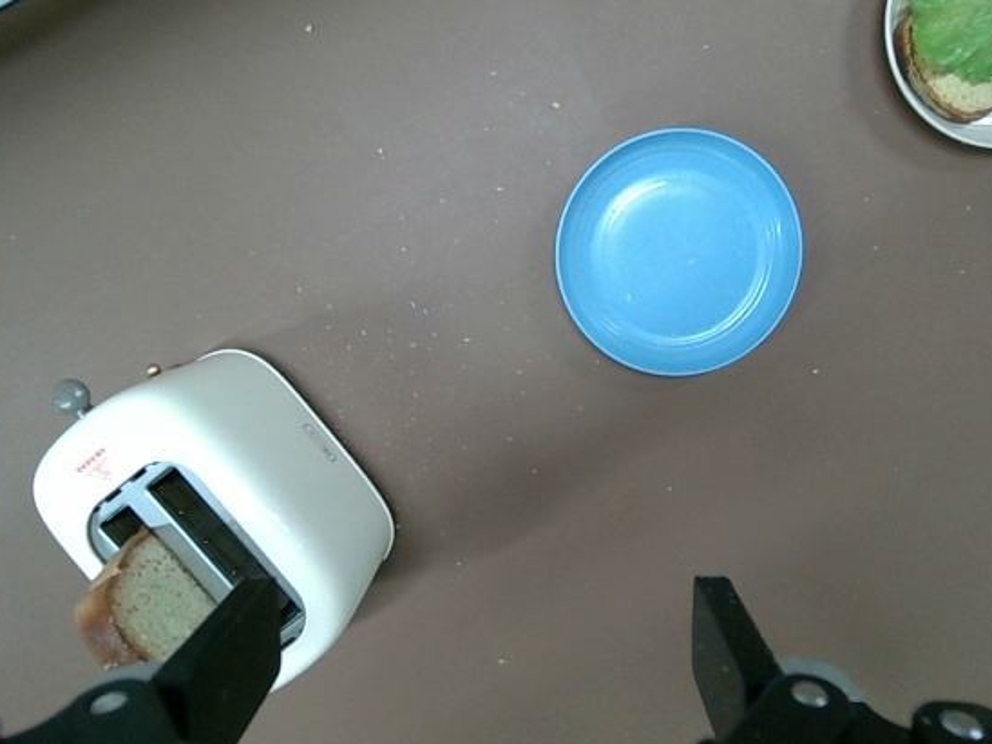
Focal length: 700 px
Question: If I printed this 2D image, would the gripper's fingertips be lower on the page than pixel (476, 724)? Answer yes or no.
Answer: No.

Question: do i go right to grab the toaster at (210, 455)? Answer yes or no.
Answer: no

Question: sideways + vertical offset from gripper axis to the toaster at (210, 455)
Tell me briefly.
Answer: It's 19.7 cm to the left and 4.5 cm down.

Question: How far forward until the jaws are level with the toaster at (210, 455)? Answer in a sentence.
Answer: In the pointing direction, the distance still to close between the jaws and the toaster at (210, 455) is 28.1 cm.

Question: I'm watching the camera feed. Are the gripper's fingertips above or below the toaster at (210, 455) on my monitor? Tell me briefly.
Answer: The gripper's fingertips appear below the toaster at (210, 455) in the picture.

